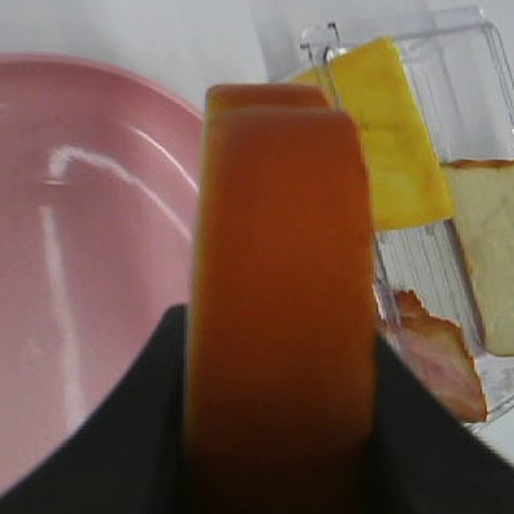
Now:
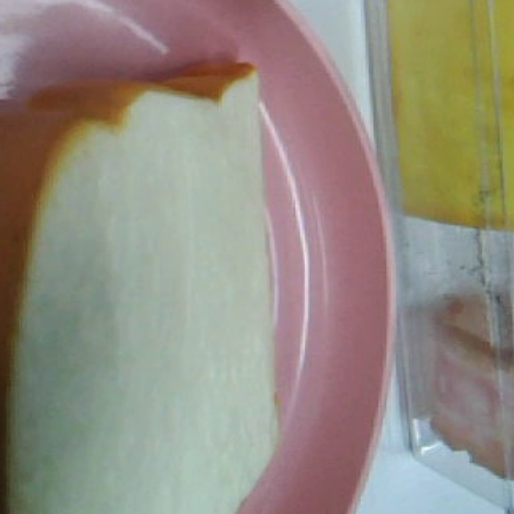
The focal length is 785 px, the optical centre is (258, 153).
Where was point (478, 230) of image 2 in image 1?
hidden
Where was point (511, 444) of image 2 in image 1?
hidden
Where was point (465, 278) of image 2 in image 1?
hidden
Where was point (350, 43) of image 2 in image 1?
hidden
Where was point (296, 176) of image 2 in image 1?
hidden
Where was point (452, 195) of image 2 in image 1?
hidden
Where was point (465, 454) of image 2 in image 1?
hidden
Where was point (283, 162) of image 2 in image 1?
hidden
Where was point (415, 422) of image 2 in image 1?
hidden
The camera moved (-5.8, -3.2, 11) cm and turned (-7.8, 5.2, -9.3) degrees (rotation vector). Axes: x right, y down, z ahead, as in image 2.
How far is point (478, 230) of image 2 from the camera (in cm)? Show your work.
Match in image 1: hidden, so can't triangulate
Depth by eye: about 24.9 cm
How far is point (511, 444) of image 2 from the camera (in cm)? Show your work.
Match in image 1: hidden, so can't triangulate
Depth by eye: about 25.1 cm
